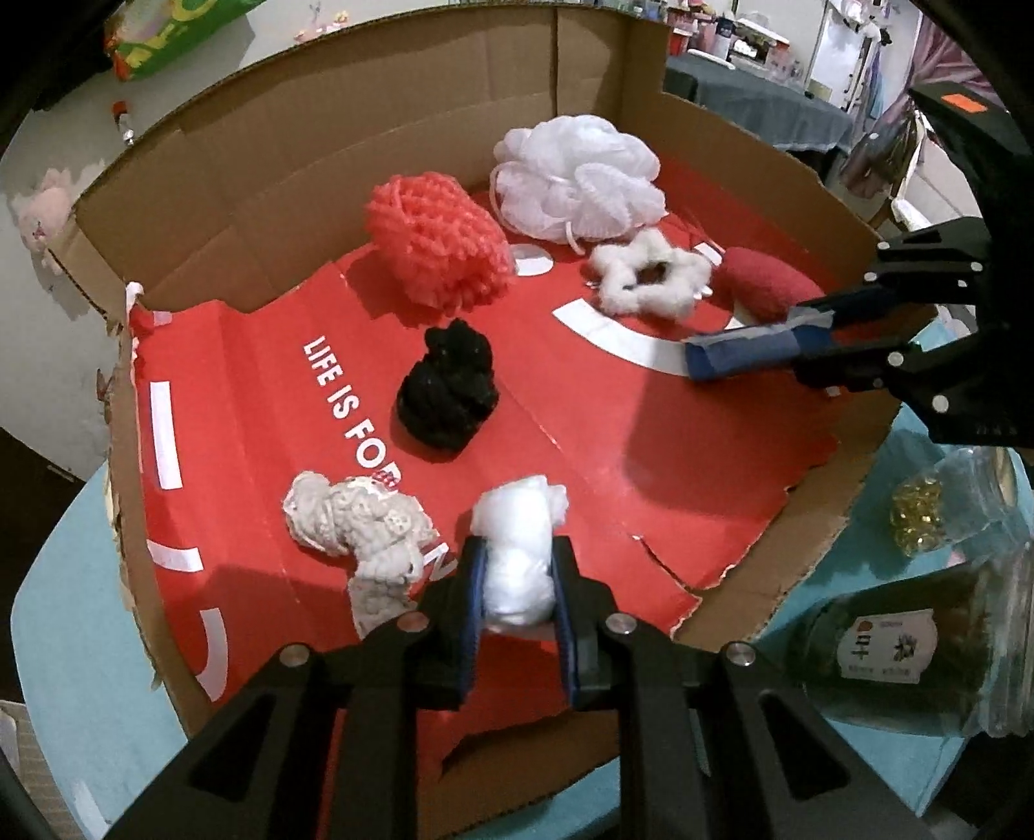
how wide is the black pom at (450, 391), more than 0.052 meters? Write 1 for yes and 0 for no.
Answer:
0
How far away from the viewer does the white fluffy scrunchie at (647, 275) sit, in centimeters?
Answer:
About 18.4 centimeters
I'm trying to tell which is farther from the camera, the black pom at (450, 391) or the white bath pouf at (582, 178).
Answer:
The white bath pouf
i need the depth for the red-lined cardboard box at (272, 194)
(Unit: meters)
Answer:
About 0.143 meters
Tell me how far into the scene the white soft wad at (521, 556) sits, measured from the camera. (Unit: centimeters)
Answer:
About 10.7 centimeters
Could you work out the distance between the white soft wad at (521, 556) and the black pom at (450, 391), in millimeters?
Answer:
About 59 millimeters
